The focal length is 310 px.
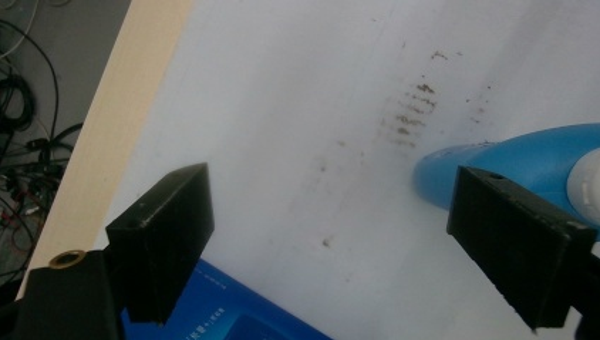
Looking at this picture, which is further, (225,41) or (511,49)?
(225,41)

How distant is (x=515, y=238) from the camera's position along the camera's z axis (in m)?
0.071

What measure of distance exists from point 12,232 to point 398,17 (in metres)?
1.598

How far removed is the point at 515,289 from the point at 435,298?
256mm

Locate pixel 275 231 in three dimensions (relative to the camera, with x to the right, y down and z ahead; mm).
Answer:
(-26, 64, 325)

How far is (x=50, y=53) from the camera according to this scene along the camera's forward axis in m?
1.169

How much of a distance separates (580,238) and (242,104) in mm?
307

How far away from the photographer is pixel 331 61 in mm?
311

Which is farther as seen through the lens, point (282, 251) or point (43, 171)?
point (43, 171)

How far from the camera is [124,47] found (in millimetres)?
375

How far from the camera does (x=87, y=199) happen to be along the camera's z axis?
385 millimetres

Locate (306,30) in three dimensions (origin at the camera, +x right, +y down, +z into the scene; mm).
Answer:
(6, -143, 316)

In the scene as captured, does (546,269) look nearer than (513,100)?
Yes

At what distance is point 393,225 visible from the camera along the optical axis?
0.991 ft

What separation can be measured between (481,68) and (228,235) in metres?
0.301

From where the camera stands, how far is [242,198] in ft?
1.089

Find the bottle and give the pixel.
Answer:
(518,160)

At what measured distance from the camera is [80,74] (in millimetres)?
1148
